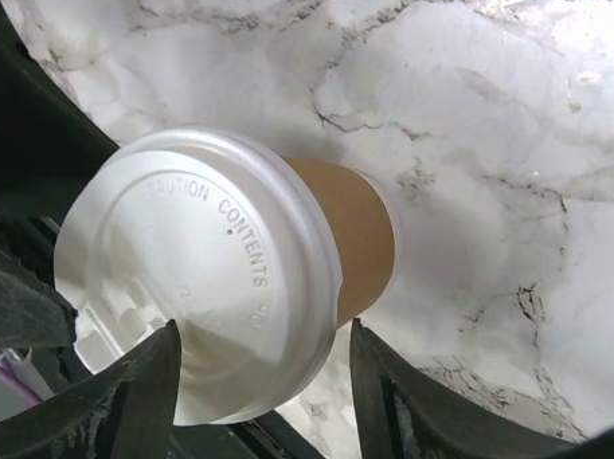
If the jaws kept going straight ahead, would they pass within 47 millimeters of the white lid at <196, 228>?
yes
